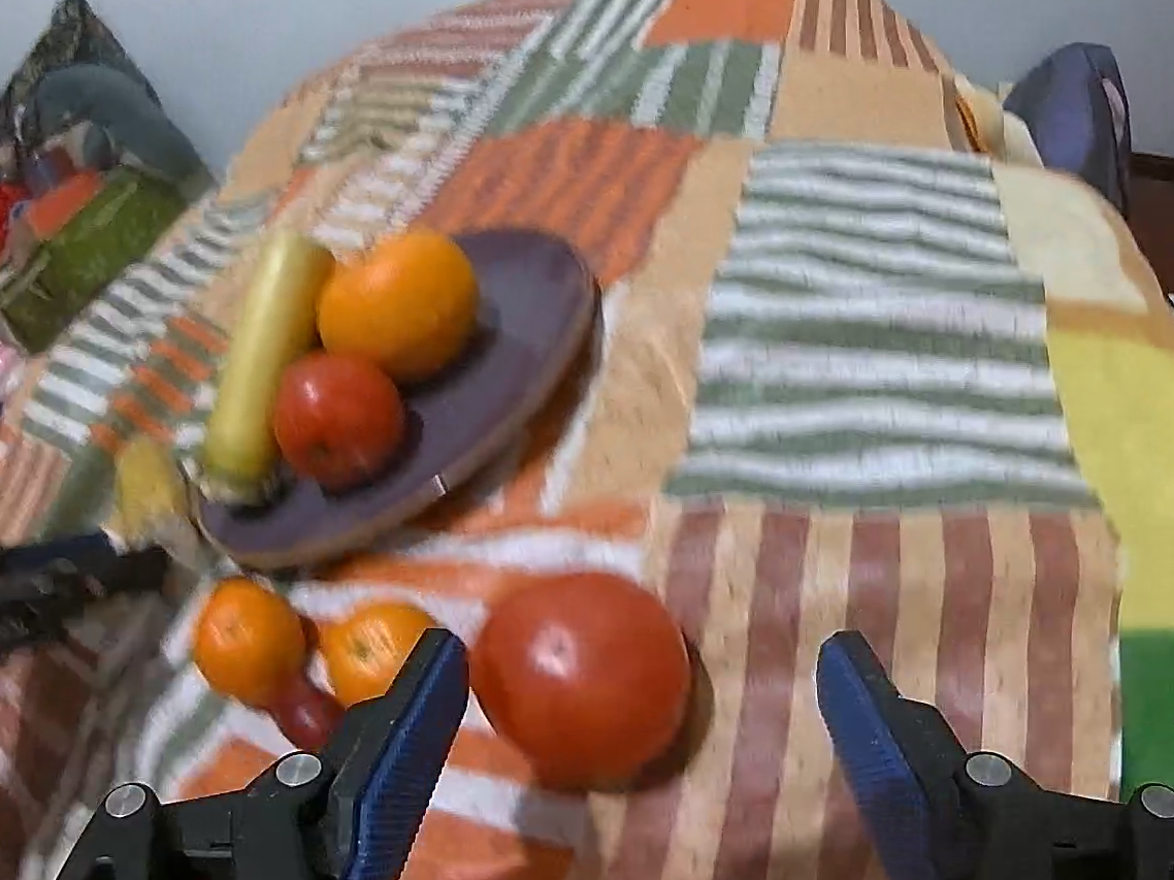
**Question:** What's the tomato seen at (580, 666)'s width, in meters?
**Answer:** 0.043 meters

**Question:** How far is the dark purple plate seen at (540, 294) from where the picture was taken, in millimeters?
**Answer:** 246 millimeters

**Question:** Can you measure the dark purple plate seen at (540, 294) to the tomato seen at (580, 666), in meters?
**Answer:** 0.169 meters

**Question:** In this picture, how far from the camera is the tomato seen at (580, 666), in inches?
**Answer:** 4.8 inches

